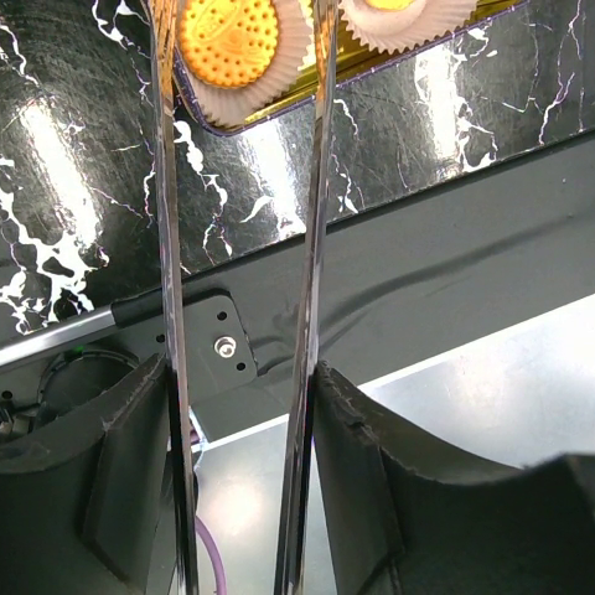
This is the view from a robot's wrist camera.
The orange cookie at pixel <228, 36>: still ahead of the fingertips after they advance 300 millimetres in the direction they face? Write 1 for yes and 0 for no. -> 0
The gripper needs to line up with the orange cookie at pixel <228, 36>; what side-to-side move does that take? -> 9 millimetres left
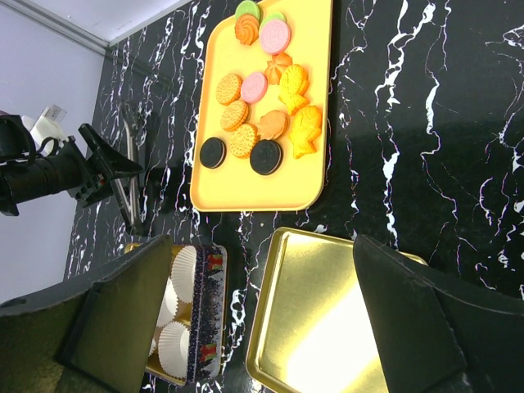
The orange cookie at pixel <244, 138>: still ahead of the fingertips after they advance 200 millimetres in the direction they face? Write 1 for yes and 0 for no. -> 1
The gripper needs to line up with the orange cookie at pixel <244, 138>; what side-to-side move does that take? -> 25 millimetres left
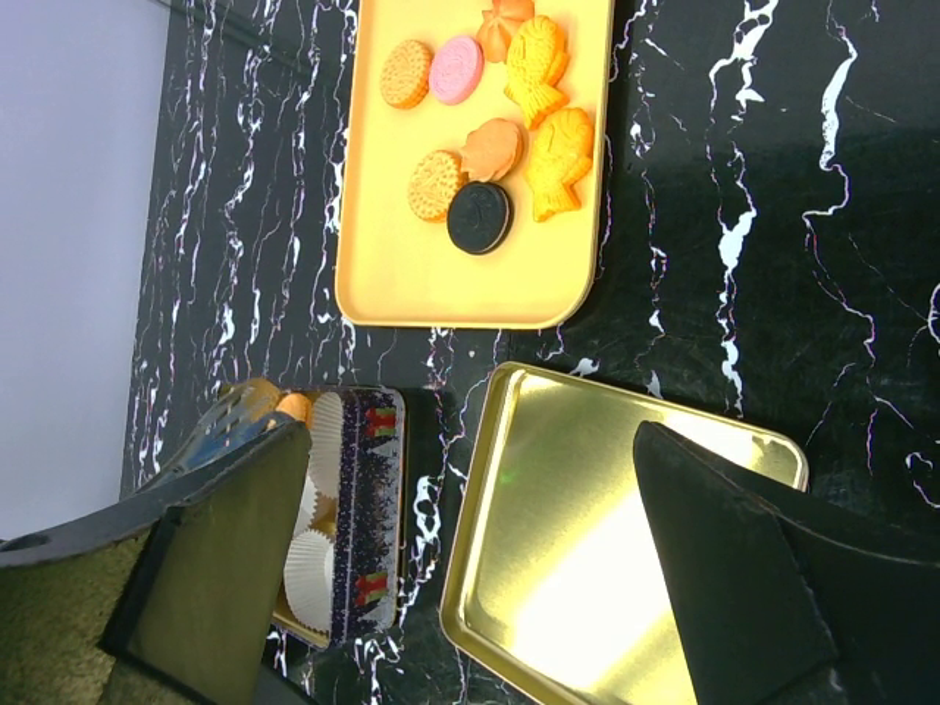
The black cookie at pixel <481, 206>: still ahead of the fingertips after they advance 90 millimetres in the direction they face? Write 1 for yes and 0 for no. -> 1
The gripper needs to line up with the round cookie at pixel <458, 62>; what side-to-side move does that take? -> 8 millimetres left
